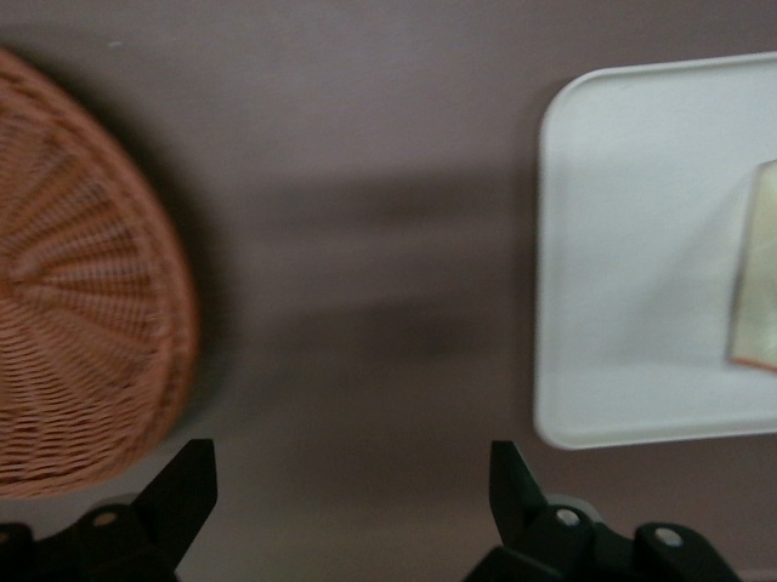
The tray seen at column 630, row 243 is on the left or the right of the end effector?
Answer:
Right, as far as I can tell.
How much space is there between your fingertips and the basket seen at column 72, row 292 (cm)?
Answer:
About 25.3 cm straight-line.
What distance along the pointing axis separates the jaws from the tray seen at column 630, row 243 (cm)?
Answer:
16.0 cm forward.
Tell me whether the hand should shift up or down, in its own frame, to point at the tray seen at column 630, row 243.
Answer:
For pointing at the tray seen at column 630, row 243, the required vertical shift in the gripper's frame is up.
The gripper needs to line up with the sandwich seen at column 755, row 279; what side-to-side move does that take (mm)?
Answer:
Around 263 mm right.
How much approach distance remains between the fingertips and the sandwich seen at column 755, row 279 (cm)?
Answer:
Close to 16.5 cm.
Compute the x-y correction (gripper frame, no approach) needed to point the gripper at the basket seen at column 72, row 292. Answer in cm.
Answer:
The gripper should go 19.8 cm left and 3.1 cm up.
